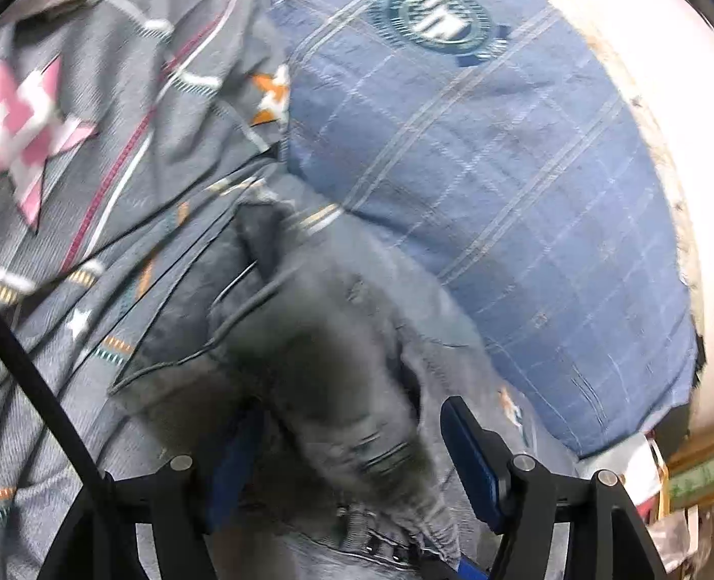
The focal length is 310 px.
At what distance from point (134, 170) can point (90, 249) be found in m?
0.07

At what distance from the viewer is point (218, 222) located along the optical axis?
223mm

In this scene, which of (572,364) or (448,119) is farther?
(572,364)

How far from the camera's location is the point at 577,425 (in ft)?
1.60

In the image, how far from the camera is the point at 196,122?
0.22 m

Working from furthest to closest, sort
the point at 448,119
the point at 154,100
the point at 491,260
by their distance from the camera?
the point at 491,260 > the point at 448,119 > the point at 154,100

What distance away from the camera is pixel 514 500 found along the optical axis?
0.183 ft

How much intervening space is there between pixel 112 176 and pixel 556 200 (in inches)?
17.74

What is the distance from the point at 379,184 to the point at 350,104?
0.322 feet

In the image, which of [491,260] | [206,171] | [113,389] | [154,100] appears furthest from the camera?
[491,260]

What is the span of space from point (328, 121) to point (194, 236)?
20.0 cm

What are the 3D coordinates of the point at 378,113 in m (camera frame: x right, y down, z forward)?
(0.024, -0.195, 0.302)

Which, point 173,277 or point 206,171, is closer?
point 173,277

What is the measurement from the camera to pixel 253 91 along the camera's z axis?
0.28m

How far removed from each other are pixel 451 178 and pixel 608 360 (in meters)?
0.43

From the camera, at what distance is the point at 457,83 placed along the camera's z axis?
279mm

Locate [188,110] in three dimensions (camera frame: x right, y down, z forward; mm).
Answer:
(-139, -155, 202)

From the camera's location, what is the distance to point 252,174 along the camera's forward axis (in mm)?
304

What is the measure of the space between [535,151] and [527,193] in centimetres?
5.6

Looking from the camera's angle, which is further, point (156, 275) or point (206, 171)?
point (206, 171)

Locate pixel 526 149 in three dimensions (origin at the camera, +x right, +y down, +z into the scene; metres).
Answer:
(0.200, -0.171, 0.303)

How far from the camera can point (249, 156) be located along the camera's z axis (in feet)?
1.03

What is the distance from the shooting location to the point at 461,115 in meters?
0.30
